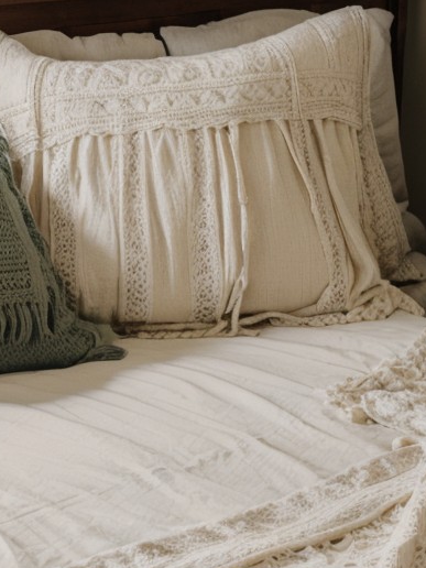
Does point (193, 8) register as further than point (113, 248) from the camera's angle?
Yes

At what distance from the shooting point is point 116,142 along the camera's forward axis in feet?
7.04

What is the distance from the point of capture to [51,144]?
2160mm

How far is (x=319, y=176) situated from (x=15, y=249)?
2.03 ft

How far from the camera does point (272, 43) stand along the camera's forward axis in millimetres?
2276

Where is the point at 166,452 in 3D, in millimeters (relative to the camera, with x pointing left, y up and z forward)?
(65, -236, 1705)

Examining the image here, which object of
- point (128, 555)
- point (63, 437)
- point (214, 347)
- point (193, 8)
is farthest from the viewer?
point (193, 8)

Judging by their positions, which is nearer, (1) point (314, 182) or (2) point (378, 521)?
(2) point (378, 521)

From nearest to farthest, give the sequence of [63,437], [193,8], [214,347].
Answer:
1. [63,437]
2. [214,347]
3. [193,8]

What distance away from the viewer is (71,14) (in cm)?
253

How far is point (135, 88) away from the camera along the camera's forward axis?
2.17m

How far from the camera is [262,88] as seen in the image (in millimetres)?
2209

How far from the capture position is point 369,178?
2.37 meters

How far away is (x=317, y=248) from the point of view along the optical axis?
7.26ft

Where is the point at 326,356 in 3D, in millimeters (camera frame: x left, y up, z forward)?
(-190, -121, 2042)

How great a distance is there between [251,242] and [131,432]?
530 millimetres

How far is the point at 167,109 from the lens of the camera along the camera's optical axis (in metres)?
2.16

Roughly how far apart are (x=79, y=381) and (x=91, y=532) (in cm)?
47

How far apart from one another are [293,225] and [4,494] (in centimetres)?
84

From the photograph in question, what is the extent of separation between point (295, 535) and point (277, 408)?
378 millimetres

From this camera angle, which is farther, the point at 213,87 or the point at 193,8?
the point at 193,8

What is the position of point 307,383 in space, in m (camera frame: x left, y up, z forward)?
(-0.15, -0.16, 1.94)

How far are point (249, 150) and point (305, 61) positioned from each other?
220 millimetres
